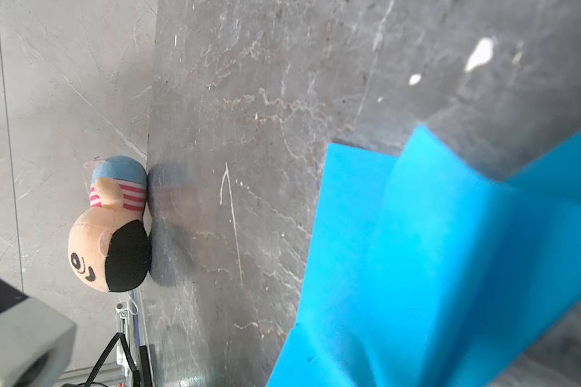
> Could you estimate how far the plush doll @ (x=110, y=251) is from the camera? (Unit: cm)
Roughly 41.8 cm from the viewpoint.
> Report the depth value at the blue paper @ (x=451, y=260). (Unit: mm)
71 mm, roughly.
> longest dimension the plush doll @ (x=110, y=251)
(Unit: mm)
Roughly 164 mm at its longest.
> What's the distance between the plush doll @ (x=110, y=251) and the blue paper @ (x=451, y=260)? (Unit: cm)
Around 44.2 cm.
